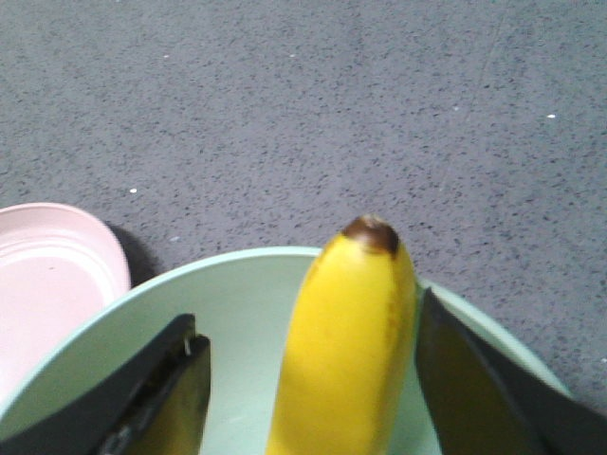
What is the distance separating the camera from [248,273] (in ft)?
0.588

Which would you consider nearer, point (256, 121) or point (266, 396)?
point (266, 396)

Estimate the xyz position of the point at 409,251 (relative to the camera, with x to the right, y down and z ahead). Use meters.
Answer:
(0.063, 0.020, 0.271)

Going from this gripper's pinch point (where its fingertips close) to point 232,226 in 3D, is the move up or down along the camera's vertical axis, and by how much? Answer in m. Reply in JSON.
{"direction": "up", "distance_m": 0.026}

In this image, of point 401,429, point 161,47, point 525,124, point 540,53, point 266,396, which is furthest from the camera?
point 161,47

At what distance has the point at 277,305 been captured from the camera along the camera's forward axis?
0.623 feet

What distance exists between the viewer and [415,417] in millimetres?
189

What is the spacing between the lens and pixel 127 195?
1.135ft

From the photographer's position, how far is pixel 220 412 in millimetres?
211

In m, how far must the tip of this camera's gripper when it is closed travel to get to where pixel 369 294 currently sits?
0.023

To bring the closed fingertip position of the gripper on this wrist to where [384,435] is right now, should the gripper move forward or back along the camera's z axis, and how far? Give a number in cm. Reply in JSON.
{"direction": "forward", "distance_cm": 2.3}

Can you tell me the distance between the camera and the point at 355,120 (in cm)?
34.4

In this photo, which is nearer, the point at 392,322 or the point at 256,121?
the point at 392,322

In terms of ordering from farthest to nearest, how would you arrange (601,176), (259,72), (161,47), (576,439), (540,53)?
1. (161,47)
2. (259,72)
3. (540,53)
4. (601,176)
5. (576,439)

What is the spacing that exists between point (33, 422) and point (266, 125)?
9.93 inches

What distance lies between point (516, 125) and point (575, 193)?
0.063 m

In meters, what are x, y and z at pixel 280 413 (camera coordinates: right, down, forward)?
(-0.006, 0.060, 0.143)

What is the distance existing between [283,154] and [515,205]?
157 millimetres

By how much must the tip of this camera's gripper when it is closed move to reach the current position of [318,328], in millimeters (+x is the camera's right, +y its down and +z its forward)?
(2, 0, 17)

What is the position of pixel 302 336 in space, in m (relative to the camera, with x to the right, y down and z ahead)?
(0.000, 0.035, 0.137)

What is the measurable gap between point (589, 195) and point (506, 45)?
0.148m

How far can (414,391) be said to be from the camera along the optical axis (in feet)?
0.604

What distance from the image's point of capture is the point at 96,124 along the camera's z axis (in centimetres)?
40.7

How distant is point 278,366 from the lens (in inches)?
8.23

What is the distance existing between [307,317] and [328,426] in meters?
0.031

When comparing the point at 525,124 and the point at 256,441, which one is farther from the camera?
the point at 525,124

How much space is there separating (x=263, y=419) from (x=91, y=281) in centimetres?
15.1
